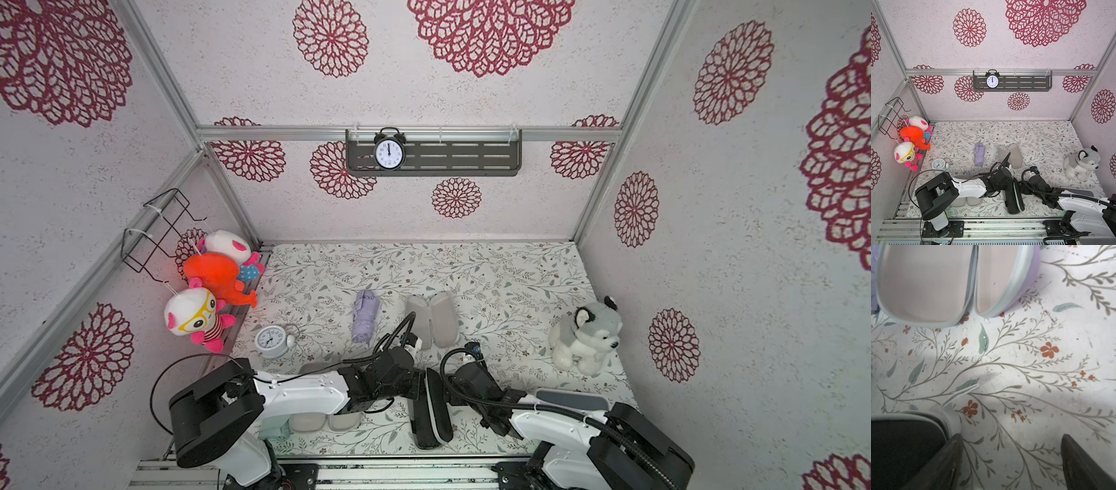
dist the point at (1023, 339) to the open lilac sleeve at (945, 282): 12 cm
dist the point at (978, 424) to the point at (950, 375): 6 cm
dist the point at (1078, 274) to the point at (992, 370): 11 cm
